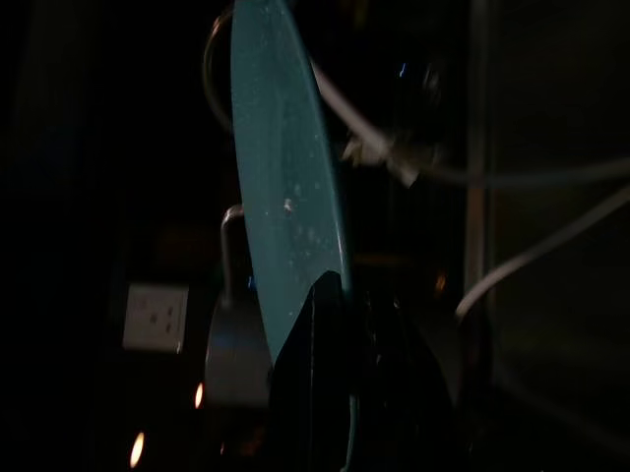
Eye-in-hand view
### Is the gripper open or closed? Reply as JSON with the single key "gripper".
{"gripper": "closed"}

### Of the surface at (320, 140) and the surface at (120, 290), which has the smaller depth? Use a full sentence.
Checking the surface at (320, 140) against the surface at (120, 290), the one with less depth is the surface at (320, 140).

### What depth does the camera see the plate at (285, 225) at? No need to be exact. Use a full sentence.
Seen from the camera, the plate at (285, 225) lies at a depth of 21 centimeters.

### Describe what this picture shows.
A dark, blurry scene shows a teal plate-like object seen at an angle by a dark gripper, with pale cables, a wall socket and a few small points of light around it.

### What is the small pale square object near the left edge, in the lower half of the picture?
It is an electrical socket plate.

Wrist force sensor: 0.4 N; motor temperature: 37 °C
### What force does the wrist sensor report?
0.4 N

